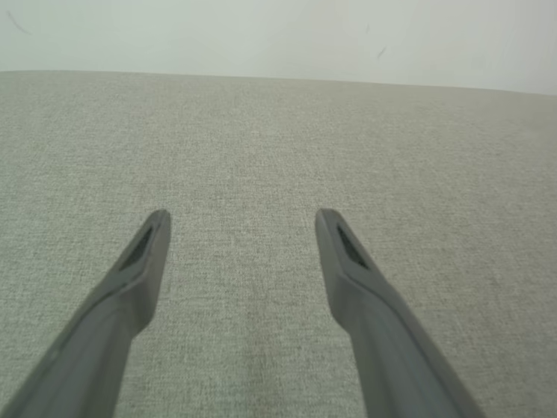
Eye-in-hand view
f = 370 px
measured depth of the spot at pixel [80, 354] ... 0.062 m
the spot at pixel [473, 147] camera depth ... 0.316 m
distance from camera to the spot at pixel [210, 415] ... 0.137 m
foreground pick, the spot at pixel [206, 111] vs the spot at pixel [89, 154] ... The spot at pixel [89, 154]
